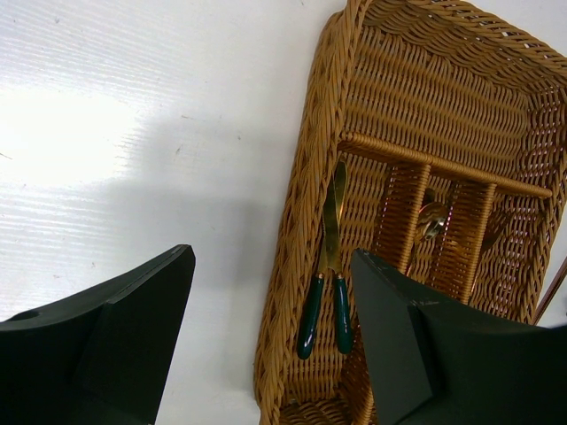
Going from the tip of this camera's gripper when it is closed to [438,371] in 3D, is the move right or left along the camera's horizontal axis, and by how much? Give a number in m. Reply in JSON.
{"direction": "right", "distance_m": 0.036}

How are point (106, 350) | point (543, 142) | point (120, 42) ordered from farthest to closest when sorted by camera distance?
point (543, 142) → point (120, 42) → point (106, 350)

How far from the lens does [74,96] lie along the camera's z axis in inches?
9.54

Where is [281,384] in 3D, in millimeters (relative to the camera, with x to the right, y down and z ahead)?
(-2, 135, 276)

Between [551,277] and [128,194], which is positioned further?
[551,277]

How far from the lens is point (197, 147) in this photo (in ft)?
0.91

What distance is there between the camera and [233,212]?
297mm

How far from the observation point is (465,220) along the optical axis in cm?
34.7

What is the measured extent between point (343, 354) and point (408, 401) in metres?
0.30

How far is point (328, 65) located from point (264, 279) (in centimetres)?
18.8

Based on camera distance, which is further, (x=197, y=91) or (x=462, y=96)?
(x=462, y=96)

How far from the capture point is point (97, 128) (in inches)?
9.86

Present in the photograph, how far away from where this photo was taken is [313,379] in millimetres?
350

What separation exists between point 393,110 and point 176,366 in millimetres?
307

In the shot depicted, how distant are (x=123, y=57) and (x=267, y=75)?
11.0 centimetres

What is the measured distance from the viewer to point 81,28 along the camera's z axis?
237 millimetres

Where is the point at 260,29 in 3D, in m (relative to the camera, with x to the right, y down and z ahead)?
(-0.018, -0.151, 0.280)

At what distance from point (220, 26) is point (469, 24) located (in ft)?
0.67

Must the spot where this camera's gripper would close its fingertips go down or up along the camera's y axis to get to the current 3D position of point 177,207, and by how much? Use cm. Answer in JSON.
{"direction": "up", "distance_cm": 2.3}

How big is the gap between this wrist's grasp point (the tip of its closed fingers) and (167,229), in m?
0.16

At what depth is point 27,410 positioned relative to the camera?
60mm

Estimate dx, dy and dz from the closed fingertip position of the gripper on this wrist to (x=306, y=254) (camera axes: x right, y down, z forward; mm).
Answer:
(23, 13, 115)

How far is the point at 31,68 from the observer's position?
0.758 ft

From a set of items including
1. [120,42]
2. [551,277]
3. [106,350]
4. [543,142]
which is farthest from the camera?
[551,277]

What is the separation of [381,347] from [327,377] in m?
0.28

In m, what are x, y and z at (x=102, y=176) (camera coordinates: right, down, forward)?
(-0.135, -0.029, 0.257)

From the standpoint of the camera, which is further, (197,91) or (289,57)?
(289,57)
